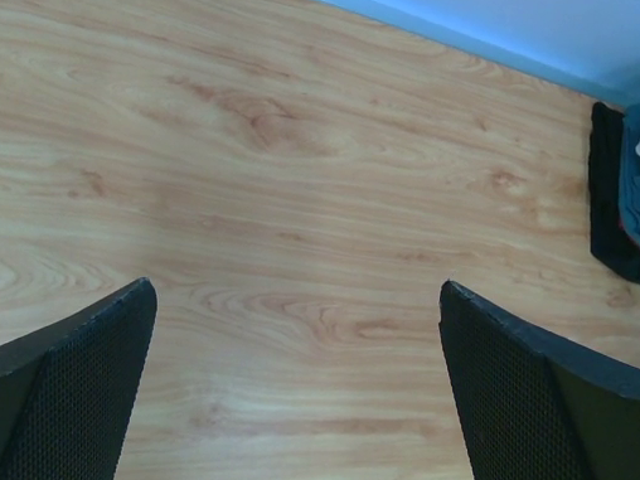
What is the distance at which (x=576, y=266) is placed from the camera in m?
0.636

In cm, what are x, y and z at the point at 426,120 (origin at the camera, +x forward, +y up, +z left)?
(56.6, 13.7, -12.2)

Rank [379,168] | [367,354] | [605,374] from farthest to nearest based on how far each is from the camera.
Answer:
[379,168] > [367,354] > [605,374]

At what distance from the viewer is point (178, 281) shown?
429 millimetres

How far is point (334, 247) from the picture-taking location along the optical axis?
49.7 centimetres

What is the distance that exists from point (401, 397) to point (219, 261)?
0.761 feet

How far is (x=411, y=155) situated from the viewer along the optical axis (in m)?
0.551

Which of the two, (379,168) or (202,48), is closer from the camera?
(202,48)

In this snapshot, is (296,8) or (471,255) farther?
(471,255)

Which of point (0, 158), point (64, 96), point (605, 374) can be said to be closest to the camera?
point (605, 374)

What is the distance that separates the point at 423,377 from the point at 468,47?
15.66 inches

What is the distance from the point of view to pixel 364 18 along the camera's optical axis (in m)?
0.547

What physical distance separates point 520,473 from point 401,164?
1.531 ft

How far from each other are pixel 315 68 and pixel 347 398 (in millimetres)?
337

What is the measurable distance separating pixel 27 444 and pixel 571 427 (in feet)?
0.289

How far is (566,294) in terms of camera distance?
622 mm

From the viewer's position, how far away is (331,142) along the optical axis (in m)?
0.510

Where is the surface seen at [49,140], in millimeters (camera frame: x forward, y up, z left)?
(398, 83, 226)

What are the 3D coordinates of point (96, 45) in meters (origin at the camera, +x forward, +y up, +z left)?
(0.423, 0.173, 0.199)

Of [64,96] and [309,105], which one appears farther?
[309,105]

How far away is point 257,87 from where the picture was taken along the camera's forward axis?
483 mm

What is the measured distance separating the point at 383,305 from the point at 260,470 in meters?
0.196

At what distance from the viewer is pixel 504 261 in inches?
23.13
